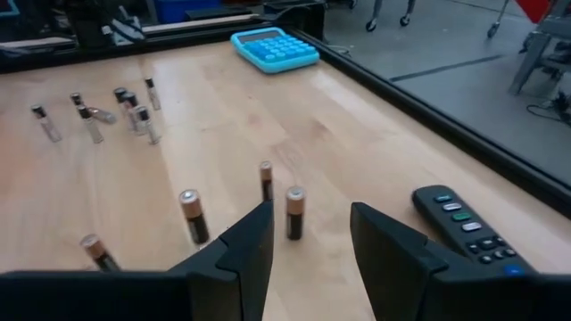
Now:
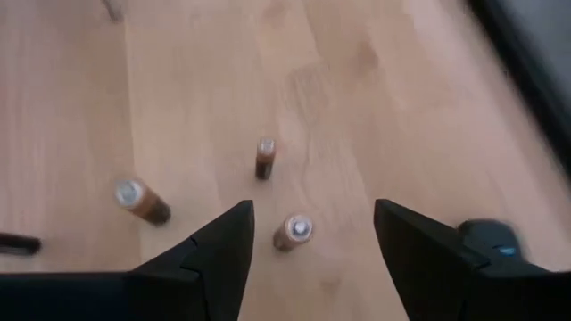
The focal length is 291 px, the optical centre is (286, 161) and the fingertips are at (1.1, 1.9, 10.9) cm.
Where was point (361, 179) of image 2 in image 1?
[337, 189]
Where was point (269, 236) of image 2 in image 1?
[282, 234]
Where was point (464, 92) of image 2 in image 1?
[389, 132]
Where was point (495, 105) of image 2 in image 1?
[412, 134]
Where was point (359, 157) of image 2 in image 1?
[331, 178]
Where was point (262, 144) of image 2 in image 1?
[263, 164]
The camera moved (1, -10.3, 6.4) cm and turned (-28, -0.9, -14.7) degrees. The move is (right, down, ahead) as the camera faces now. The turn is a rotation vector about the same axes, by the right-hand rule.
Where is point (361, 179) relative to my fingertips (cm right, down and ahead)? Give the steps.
Same point in image 1: (337, 189)
Lens distortion: small
With the camera's turn undone = (337, 189) rotated by (28, 0.9, 14.7) degrees = (355, 56)
Parallax in y = 56 - 179 = -123 px
Pixels from centre = 56 - 161 = -105 px
Depth = (focal length · move down - pixels from centre · move ahead) / parallax = (291 · (-10.3) - (-105) · 6.4) / (-123) = (-2997.3 - (-672)) / (-123) = -2325.3 / (-123) = 18.9 cm
Right of the camera = (x - centre x) · depth / focal length = (361 - 286) · 18.9 / 291 = 4.9 cm
Down from the camera = (y - centre y) · depth / focal length = (179 - 161) · 18.9 / 291 = 1.2 cm
Offset = (right, down, depth) - fingertips = (4.9, 1.2, 18.9) - (1.1, 1.9, 10.9) = (3.8, -0.7, 8.0) cm
Between the fingers? no
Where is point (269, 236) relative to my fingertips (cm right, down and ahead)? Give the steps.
Same point in image 1: (282, 234)
Lens distortion: small
With the camera's turn undone = (282, 234) rotated by (28, 0.9, 14.7) degrees = (287, 88)
Parallax in y = 88 - 236 = -148 px
Pixels from centre = 88 - 161 = -73 px
Depth = (focal length · move down - pixels from centre · move ahead) / parallax = (291 · (-10.3) - (-73) · 6.4) / (-148) = (-2997.3 - (-467.2)) / (-148) = -2530.1 / (-148) = 17.1 cm
Right of the camera = (x - centre x) · depth / focal length = (269 - 286) · 17.1 / 291 = -1.0 cm
Down from the camera = (y - centre y) · depth / focal length = (236 - 161) · 17.1 / 291 = 4.4 cm
Offset = (right, down, depth) - fingertips = (-1.0, 4.4, 17.1) - (1.1, 1.9, 10.9) = (-2.1, 2.5, 6.2) cm
Between the fingers? no
